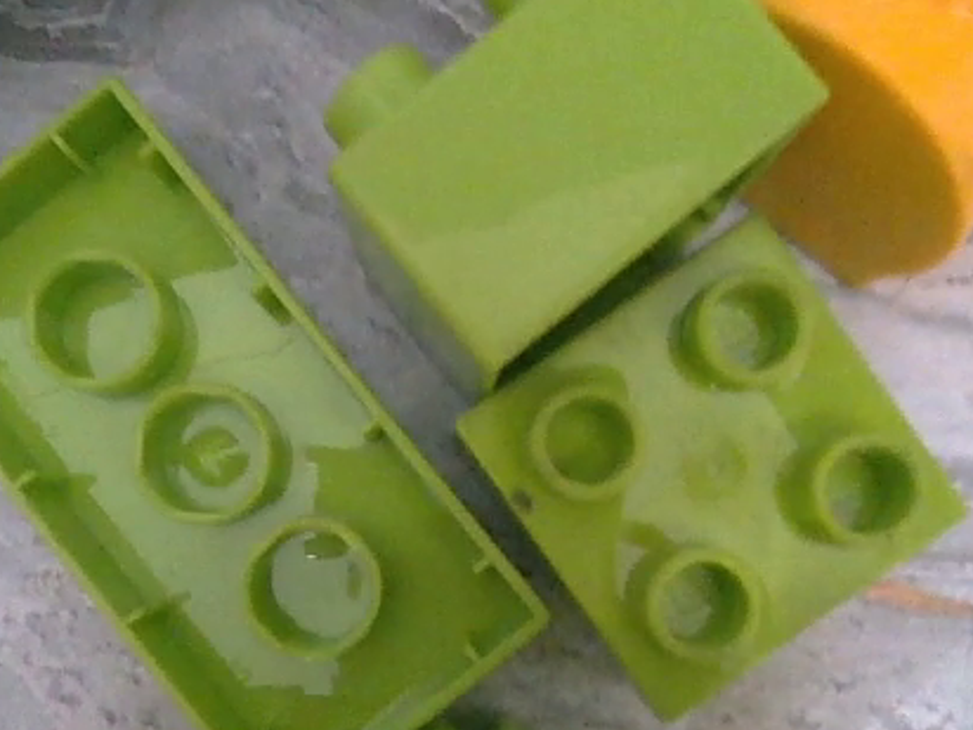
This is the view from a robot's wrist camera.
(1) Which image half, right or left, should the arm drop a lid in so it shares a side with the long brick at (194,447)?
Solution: left
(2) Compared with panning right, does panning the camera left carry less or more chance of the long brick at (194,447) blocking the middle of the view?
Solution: more
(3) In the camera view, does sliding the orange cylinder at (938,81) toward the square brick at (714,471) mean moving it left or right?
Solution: left
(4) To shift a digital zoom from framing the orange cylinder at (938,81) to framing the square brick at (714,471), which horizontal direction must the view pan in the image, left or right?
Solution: left
